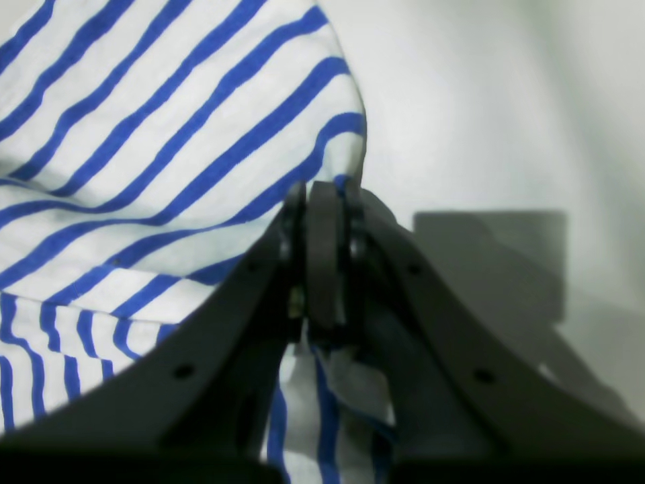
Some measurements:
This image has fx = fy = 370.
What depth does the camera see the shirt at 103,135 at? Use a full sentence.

The shirt at 103,135 has a depth from the camera of 154 mm.

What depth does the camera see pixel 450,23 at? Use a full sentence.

Pixel 450,23 has a depth from the camera of 109 mm.

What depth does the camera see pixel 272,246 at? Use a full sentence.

Pixel 272,246 has a depth from the camera of 91 mm.

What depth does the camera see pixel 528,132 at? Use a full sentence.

Pixel 528,132 has a depth from the camera of 106 mm.

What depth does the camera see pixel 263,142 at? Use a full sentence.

Pixel 263,142 has a depth from the camera of 134 mm.

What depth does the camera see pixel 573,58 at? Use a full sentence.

Pixel 573,58 has a depth from the camera of 101 mm.

